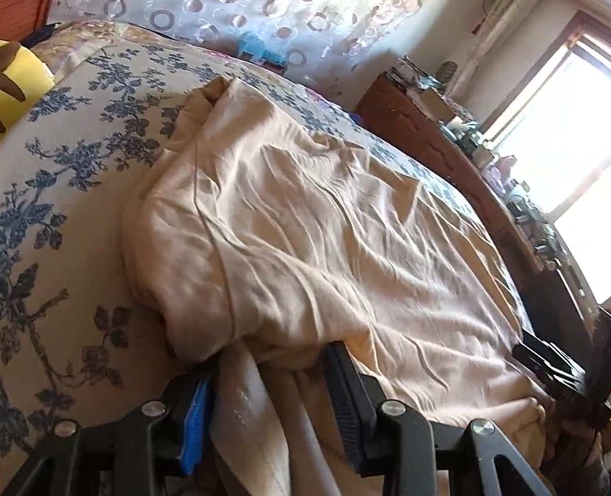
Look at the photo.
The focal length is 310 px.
1. What's the distance from my viewpoint to the surface at column 449, row 117? Roughly is fine. Reply in plain English.
From the lens, the surface at column 449, row 117 is about 1664 millimetres away.
2. Which is at less depth: the surface at column 89, row 389 or the surface at column 531, row 245? Reply in plain English.
For the surface at column 89, row 389 versus the surface at column 531, row 245, closer to the camera is the surface at column 89, row 389.
3. How far is the surface at column 436, row 110 from me, looking through this camera? Roughly is fine. Reply in plain English.
The distance from the camera to the surface at column 436, row 110 comes out to 1720 millimetres.
